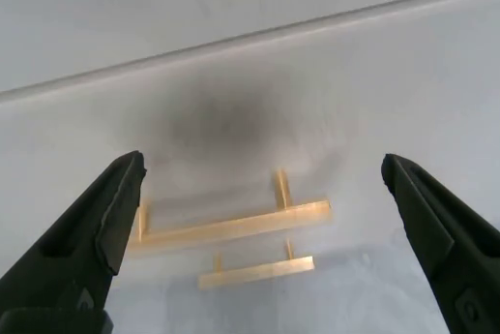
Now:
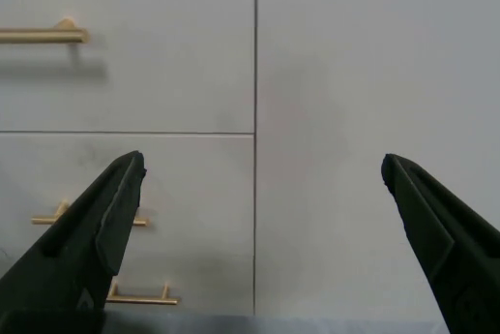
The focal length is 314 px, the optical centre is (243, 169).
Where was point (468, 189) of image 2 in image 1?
out of view
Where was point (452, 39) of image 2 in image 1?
out of view
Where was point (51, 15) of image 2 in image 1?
out of view
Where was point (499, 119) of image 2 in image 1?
out of view
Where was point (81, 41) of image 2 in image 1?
out of view
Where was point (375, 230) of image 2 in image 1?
out of view
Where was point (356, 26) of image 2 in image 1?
out of view
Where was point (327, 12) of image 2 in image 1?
out of view
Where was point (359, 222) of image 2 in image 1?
out of view
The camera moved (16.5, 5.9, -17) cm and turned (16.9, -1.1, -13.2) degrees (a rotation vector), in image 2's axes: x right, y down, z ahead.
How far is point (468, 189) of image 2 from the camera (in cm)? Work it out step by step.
Match in image 1: out of view, so can't triangulate
Depth by eye ≈ 41.3 cm
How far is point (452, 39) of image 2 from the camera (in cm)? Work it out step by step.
Match in image 1: out of view, so can't triangulate
Depth by eye ≈ 27.1 cm
